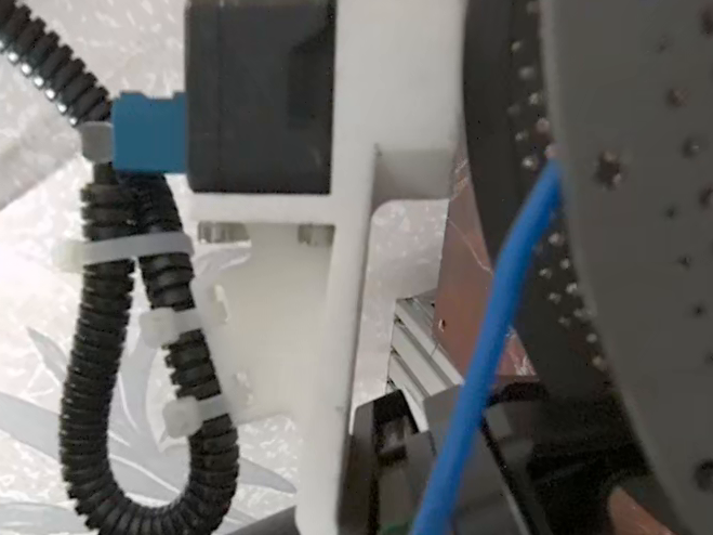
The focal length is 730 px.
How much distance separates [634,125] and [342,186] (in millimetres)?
57

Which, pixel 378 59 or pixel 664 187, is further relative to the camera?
pixel 378 59

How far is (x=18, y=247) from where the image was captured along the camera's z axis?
0.527 m

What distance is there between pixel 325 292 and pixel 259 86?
0.035 m

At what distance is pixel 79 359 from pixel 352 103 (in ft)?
0.227

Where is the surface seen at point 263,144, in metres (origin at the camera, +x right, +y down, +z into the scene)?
(-0.016, -0.018, 0.122)

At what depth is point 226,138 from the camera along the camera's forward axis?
0.401ft

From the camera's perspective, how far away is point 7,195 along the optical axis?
1.677 feet

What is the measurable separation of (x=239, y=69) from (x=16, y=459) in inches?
22.32

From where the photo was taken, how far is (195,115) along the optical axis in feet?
0.402

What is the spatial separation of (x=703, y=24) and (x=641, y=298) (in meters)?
0.023

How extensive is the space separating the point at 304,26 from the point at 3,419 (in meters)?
0.551

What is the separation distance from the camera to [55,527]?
622 millimetres

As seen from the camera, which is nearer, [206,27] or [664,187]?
[664,187]

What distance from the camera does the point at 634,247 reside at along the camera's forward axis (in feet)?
0.235

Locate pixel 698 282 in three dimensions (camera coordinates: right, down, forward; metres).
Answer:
(0.032, 0.002, 0.072)

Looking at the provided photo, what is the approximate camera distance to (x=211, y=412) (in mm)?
133

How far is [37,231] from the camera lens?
528 mm

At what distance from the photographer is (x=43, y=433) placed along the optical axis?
586 millimetres

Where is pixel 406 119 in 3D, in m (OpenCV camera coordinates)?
(0.007, -0.021, 0.120)
